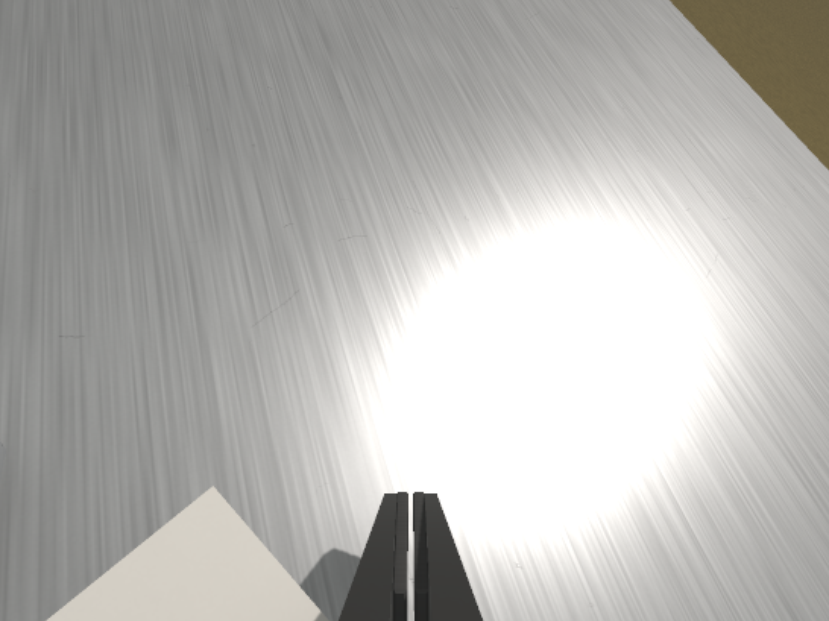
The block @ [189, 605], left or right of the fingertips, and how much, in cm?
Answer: 3.3 centimeters left
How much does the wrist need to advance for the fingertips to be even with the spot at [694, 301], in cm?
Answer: roughly 9.3 centimeters
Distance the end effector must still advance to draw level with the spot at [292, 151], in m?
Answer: roughly 0.083 meters
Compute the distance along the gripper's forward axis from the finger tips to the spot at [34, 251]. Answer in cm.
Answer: roughly 2.9 centimeters
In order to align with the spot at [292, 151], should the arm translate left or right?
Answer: left
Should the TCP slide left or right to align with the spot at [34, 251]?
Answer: left
